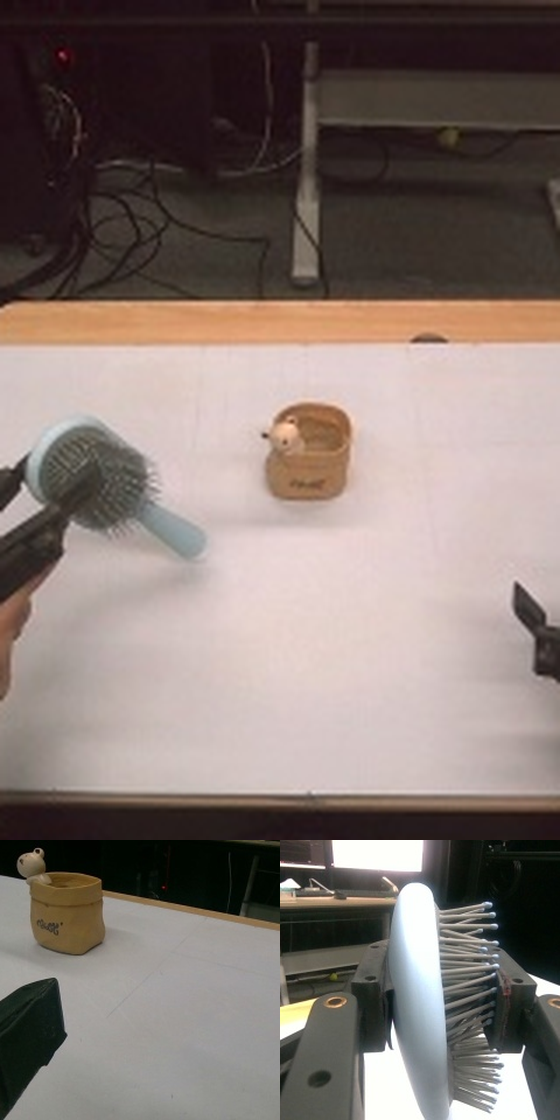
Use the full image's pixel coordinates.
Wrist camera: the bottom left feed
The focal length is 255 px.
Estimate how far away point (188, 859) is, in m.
1.69
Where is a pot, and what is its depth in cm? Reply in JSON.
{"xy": [67, 912], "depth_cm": 26.5}
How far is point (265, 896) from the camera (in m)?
1.58
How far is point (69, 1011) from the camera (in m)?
0.21
